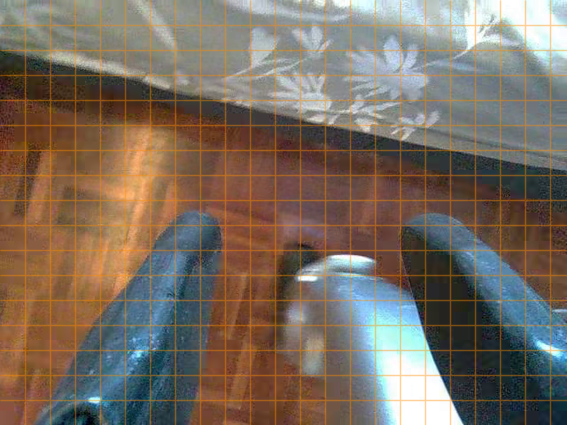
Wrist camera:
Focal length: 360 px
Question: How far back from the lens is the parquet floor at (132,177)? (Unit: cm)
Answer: 63.4cm

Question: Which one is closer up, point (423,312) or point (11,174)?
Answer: point (423,312)

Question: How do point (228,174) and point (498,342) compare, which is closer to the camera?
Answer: point (498,342)

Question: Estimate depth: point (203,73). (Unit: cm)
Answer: 39.4cm

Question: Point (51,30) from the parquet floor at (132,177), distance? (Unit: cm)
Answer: 28.8cm

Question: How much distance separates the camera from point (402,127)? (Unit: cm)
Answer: 42.6cm

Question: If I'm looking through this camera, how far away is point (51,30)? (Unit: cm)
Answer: 37.9cm

